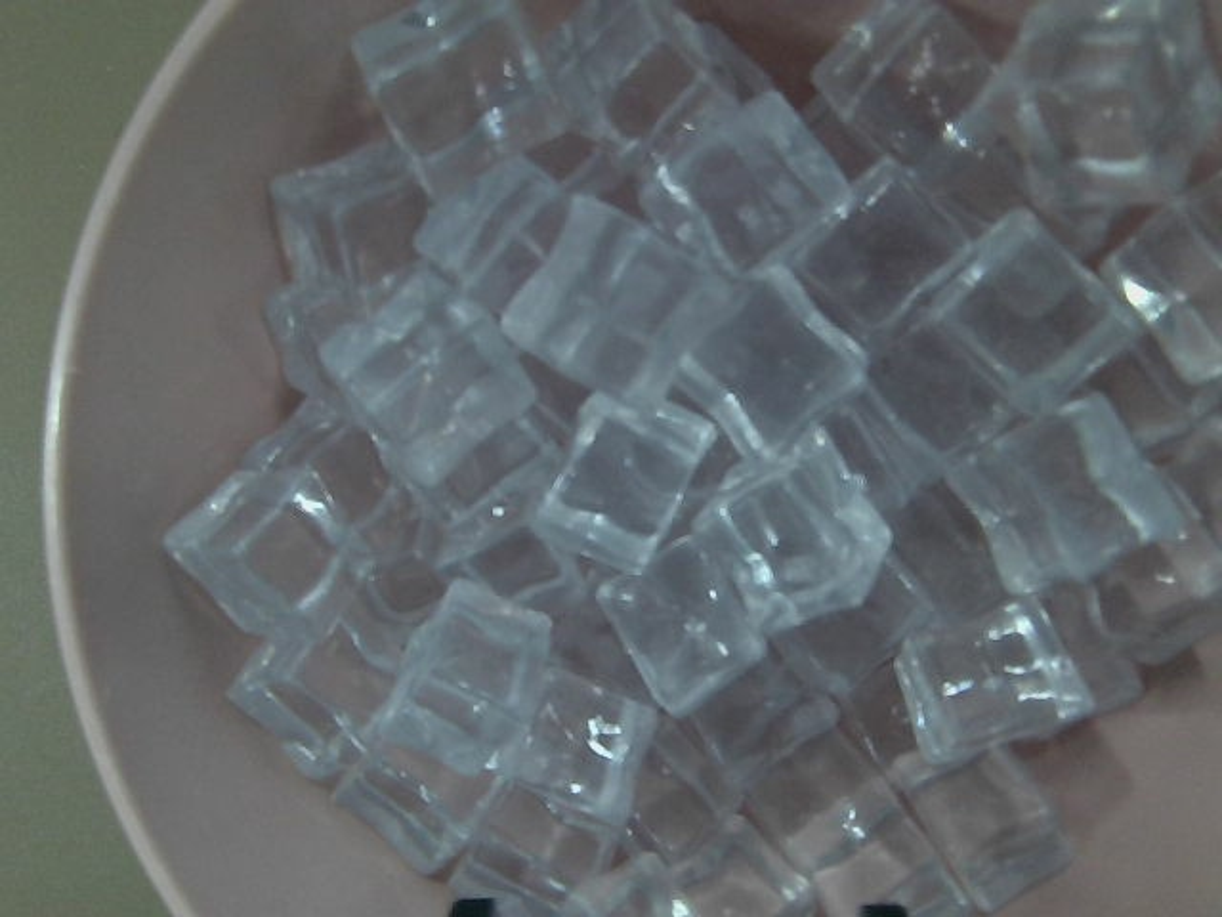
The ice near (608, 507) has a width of 0.8 inches.
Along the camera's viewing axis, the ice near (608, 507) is 5.7 inches out.
